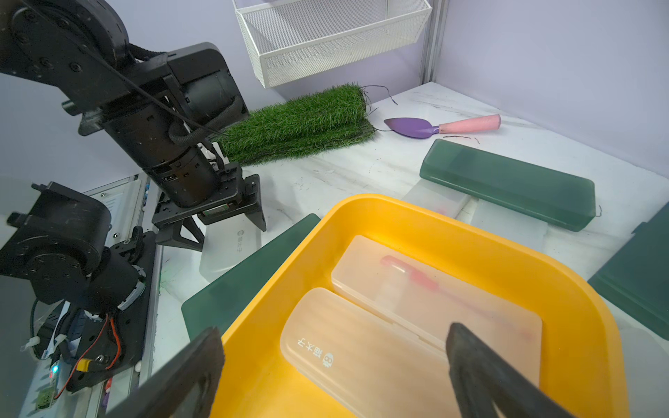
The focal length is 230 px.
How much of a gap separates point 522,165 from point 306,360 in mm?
356

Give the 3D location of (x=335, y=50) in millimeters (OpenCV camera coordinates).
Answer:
(8, -248, 406)

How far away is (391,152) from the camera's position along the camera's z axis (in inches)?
18.27

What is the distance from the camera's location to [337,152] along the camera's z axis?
0.489m

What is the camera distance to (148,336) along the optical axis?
0.279m

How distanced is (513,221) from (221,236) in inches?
16.33

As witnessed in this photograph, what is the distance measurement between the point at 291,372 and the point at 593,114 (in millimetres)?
604

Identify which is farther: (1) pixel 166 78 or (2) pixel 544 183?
(2) pixel 544 183

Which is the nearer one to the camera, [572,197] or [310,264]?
[310,264]

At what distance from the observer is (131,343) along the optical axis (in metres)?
0.268

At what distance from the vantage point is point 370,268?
27.0 cm

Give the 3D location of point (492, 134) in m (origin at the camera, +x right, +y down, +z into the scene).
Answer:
(0.318, -0.127, 0.458)

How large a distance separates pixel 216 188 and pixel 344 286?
7.13 inches

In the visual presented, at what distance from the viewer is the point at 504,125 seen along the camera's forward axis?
1.549 ft

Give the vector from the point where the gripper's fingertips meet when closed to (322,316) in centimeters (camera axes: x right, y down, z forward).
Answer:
(-0.8, 5.7, 14.7)

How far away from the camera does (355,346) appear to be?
0.221m

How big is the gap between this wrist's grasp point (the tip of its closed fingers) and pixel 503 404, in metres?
0.056

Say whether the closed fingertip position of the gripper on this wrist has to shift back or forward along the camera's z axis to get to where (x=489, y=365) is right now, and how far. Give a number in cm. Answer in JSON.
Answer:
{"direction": "back", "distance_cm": 2.4}

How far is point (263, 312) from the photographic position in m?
0.220

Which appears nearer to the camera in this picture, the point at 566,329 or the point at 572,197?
the point at 566,329

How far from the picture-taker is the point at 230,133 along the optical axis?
0.463 metres

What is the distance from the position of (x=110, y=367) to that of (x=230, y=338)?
0.171 metres

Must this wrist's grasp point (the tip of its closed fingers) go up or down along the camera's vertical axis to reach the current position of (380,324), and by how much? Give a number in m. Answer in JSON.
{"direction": "down", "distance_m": 0.060}

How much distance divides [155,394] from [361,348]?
0.190 metres

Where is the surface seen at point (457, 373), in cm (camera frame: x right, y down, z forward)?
(4.7, 5.9, 8.7)

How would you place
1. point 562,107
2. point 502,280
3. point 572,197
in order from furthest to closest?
point 562,107 → point 572,197 → point 502,280

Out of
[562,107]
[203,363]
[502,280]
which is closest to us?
[203,363]
